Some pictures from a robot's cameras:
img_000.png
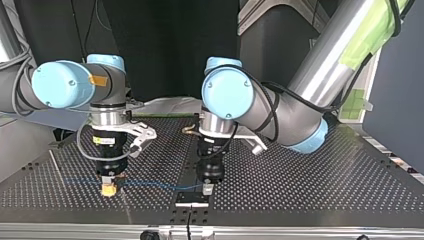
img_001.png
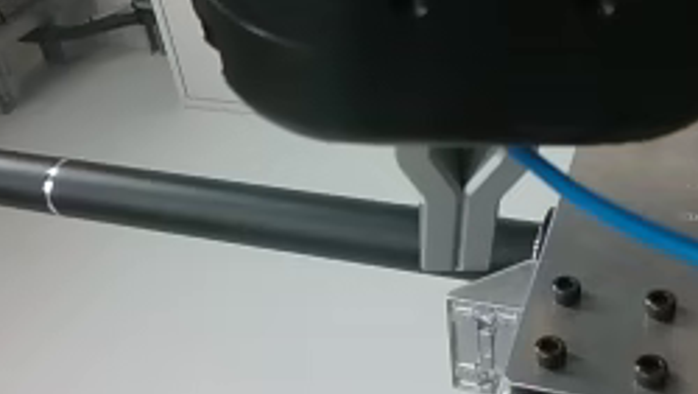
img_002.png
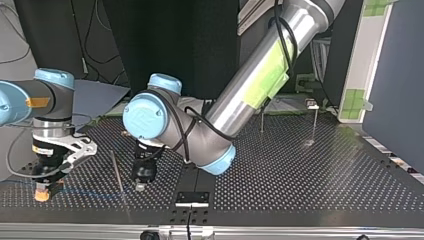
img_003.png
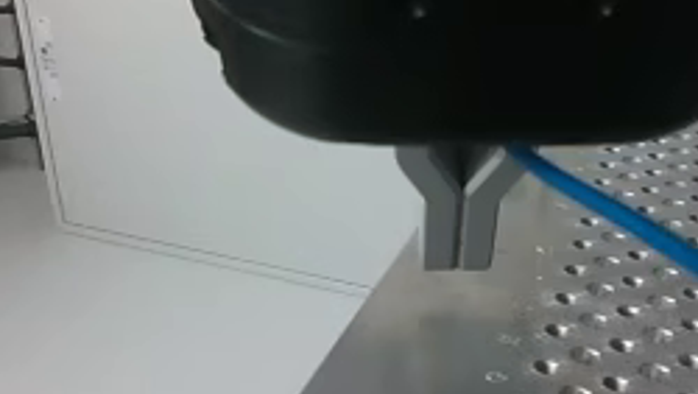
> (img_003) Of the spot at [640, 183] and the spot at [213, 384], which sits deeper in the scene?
the spot at [213, 384]
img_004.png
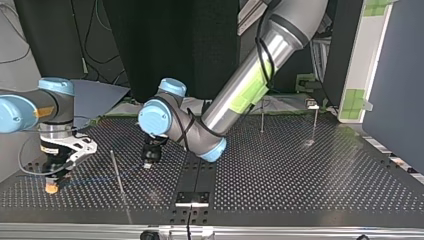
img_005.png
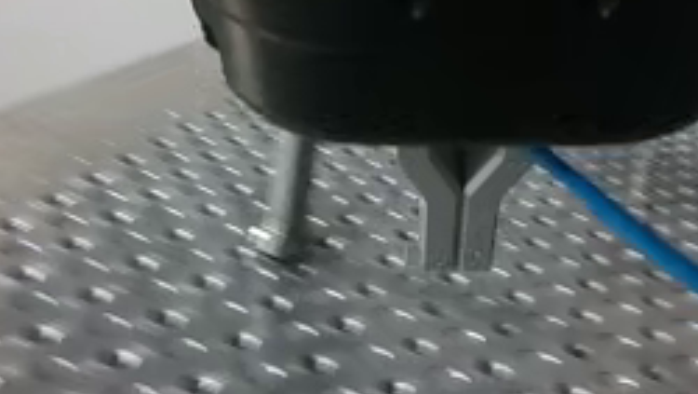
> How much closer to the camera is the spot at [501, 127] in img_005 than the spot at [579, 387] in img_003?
14cm
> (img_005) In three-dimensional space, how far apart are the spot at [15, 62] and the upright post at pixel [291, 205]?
131cm
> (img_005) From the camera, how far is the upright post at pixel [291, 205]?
24cm
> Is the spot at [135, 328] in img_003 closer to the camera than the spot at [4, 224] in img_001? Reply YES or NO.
YES
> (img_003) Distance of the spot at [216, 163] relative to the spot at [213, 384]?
40cm
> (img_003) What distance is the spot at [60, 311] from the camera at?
145cm
